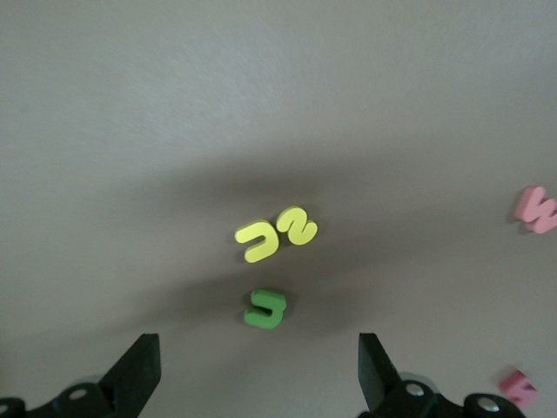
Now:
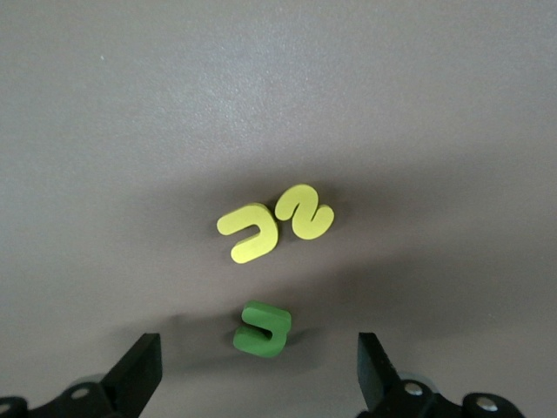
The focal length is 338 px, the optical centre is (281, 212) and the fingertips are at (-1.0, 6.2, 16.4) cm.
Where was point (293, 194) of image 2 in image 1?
[290, 214]
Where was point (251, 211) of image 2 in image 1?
[260, 226]
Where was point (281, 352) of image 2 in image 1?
[279, 323]
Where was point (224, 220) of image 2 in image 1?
[240, 233]
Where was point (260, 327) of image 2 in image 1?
[264, 307]
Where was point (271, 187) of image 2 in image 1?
[273, 206]
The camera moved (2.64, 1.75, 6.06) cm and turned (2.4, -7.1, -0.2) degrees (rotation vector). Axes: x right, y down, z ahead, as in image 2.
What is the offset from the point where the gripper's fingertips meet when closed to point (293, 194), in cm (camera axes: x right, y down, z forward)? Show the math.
Same point in image 1: (290, 214)
Lens distortion: small
Without the rotation = (290, 214) rotated by (-2.4, 7.1, 0.2) degrees = (332, 228)
Parallax in x = 332 − 293 = 39 px
Pixels from centre = 332 − 281 = 51 px
Depth = (focal length × move right − pixels from centre × move ahead) / parallax = (338 × 2.64 − 51 × 6.06) / 39 = (892.32 − 309.06) / 39 = 583.26 / 39 = 15.0 cm
Right of the camera = (x − centre x) × depth / focal length = (293 − 281) × 15.0 / 338 = 0.5 cm
Down from the camera = (y − centre y) × depth / focal length = (194 − 212) × 15.0 / 338 = -0.8 cm
Offset = (right, down, depth) − fingertips = (0.5, -0.8, 15.0) − (-1.0, 6.2, 16.4) = (1.5, -7.0, -1.4) cm
Is that point where the fingertips would close? no
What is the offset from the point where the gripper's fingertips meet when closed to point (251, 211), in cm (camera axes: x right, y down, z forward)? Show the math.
Same point in image 1: (260, 226)
Lens distortion: small
Without the rotation = (260, 226) rotated by (-2.4, 7.1, 0.2) degrees = (302, 240)
Parallax in x = 302 − 251 = 51 px
Pixels from centre = 302 − 281 = 21 px
Depth = (focal length × move right − pixels from centre × move ahead) / parallax = (338 × 2.64 − 21 × 6.06) / 51 = (892.32 − 127.26) / 51 = 765.06 / 51 = 15.0 cm
Right of the camera = (x − centre x) × depth / focal length = (251 − 281) × 15.0 / 338 = -1.3 cm
Down from the camera = (y − centre y) × depth / focal length = (211 − 212) × 15.0 / 338 = 0.0 cm
Offset = (right, down, depth) − fingertips = (-1.3, 0.0, 15.0) − (-1.0, 6.2, 16.4) = (-0.3, -6.2, -1.4) cm
Is that point where the fingertips would close? no
